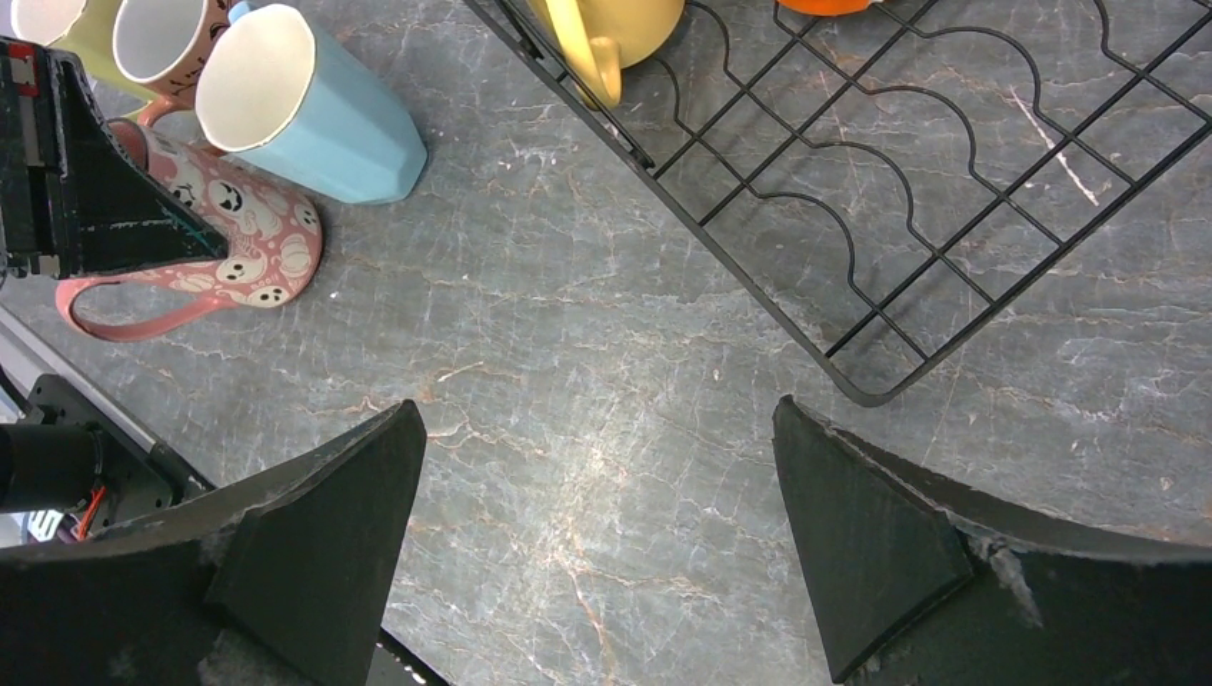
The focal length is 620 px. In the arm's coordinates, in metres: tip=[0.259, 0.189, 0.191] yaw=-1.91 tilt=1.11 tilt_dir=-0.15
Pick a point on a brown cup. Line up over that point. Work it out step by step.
Brown cup: pixel (166, 29)
Going straight down, the gripper lands at: (724, 441)
Gap right in the picture ≈ -0.315 m
Gap up in the picture ≈ 0.252 m
Picture right, in the arm's axes = (cos(yaw), sin(yaw)) = (cos(-1.91), sin(-1.91)) = (-0.333, -0.943)
Picture up, in the arm's axes = (-sin(yaw), cos(yaw)) = (0.943, -0.333)
Move = gap right × picture right + gap up × picture up = -0.315 × (-0.333, -0.943) + 0.252 × (0.943, -0.333) = (0.343, 0.213) m
New position = tip + move = (0.259, 0.189) + (0.343, 0.213) = (0.602, 0.402) m
Length of the move = √(0.343² + 0.213²) = 0.404 m
Lined up already (within 0.02 m)? 0.404 ≥ 0.02, so no
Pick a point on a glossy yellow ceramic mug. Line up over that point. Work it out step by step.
Glossy yellow ceramic mug: pixel (612, 32)
Going straight down, the gripper lands at: (724, 441)
Gap right in the picture ≈ -0.038 m
Gap up in the picture ≈ 0.203 m
Picture right, in the arm's axes = (cos(yaw), sin(yaw)) = (cos(-1.91), sin(-1.91)) = (-0.333, -0.943)
Picture up, in the arm's axes = (-sin(yaw), cos(yaw)) = (0.943, -0.333)
Move = gap right × picture right + gap up × picture up = -0.038 × (-0.333, -0.943) + 0.203 × (0.943, -0.333) = (0.204, -0.032) m
New position = tip + move = (0.259, 0.189) + (0.204, -0.032) = (0.463, 0.157) m
Length of the move = √(0.204² + (-0.032)²) = 0.206 m
Lined up already (within 0.02 m)? 0.206 ≥ 0.02, so no
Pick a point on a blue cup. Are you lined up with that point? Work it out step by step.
Blue cup: pixel (296, 110)
Going straight down, the gripper lands at: (724, 441)
Gap right in the picture ≈ -0.185 m
Gap up in the picture ≈ 0.161 m
Picture right, in the arm's axes = (cos(yaw), sin(yaw)) = (cos(-1.91), sin(-1.91)) = (-0.333, -0.943)
Picture up, in the arm's axes = (-sin(yaw), cos(yaw)) = (0.943, -0.333)
Move = gap right × picture right + gap up × picture up = -0.185 × (-0.333, -0.943) + 0.161 × (0.943, -0.333) = (0.213, 0.121) m
New position = tip + move = (0.259, 0.189) + (0.213, 0.121) = (0.472, 0.310) m
Length of the move = √(0.213² + 0.121²) = 0.245 m
Lined up (within 0.02 m)? 0.245 ≥ 0.02, so no
